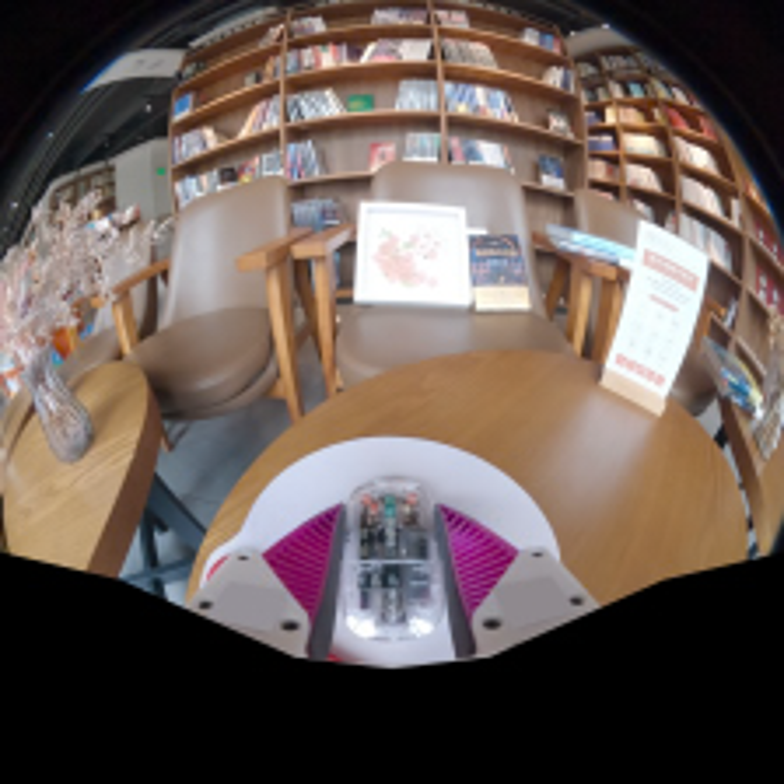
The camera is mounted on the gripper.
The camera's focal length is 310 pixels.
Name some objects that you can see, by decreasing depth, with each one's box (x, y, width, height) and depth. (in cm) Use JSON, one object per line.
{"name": "dark blue book", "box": [539, 154, 25, 35], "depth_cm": 132.1}
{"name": "dark blue book", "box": [462, 140, 21, 24], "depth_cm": 124.6}
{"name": "white framed picture", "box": [354, 203, 118, 105], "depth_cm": 76.0}
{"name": "dark blue book", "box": [469, 234, 63, 78], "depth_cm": 74.3}
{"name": "brown leather chair", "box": [112, 178, 196, 242], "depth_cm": 66.3}
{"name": "brown leather chair", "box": [336, 161, 238, 224], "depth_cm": 61.8}
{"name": "white round plate", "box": [200, 438, 360, 227], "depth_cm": 24.1}

